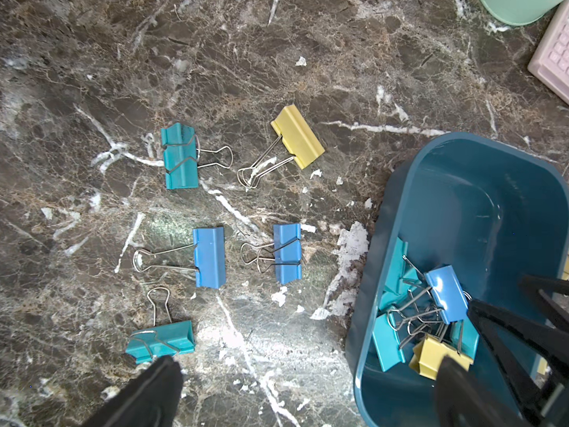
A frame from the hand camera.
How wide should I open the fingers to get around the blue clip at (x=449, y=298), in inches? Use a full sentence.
Width-wise, the blue clip at (x=449, y=298) comes in at 1.1 in.
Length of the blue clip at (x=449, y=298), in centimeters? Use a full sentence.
The physical length of the blue clip at (x=449, y=298) comes to roughly 5.1 cm.
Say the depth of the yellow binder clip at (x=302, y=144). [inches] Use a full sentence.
The yellow binder clip at (x=302, y=144) appears at a camera distance of 9.6 in.
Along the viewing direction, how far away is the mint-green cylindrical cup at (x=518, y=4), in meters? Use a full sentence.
The distance from the camera to the mint-green cylindrical cup at (x=518, y=4) is 0.268 m.
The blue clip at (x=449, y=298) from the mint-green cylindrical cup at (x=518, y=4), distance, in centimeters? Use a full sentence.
The Euclidean distance from the blue clip at (x=449, y=298) to the mint-green cylindrical cup at (x=518, y=4) measures 28.6 cm.
